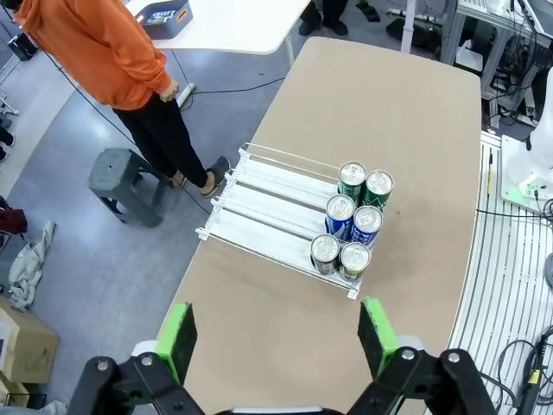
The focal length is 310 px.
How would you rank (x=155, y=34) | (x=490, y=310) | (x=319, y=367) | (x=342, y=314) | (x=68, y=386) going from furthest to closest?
(x=68, y=386) → (x=155, y=34) → (x=490, y=310) → (x=342, y=314) → (x=319, y=367)

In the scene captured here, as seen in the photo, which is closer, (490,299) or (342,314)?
(342,314)

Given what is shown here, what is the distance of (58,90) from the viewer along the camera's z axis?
249.9 centimetres

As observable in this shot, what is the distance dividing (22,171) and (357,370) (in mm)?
3283

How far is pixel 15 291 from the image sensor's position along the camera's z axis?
1611 millimetres

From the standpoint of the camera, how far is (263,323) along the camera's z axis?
2.027ft

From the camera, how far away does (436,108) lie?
0.77 meters

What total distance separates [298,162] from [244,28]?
0.68 m

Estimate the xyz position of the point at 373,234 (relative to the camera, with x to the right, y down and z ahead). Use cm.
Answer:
(16.8, 4.5, 52.6)

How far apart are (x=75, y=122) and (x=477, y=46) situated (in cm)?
340.5

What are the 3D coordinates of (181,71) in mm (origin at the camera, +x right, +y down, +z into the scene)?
(-807, -1158, 2349)

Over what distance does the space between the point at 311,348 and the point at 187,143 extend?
1.12 meters

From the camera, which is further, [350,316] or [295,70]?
[295,70]

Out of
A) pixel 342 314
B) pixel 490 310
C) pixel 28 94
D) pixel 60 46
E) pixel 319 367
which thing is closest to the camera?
pixel 319 367

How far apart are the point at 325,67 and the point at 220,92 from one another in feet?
4.89

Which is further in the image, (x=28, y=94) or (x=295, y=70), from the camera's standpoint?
(x=28, y=94)

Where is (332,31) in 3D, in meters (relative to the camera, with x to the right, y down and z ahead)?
(0.454, -1.489, 2.285)

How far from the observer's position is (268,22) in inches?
41.30

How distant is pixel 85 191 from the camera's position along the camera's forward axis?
6.594 feet

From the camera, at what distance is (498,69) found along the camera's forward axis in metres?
1.58

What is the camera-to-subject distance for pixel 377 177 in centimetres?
55.3

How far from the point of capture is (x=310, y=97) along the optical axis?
84.3 centimetres

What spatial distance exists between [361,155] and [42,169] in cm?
278.9
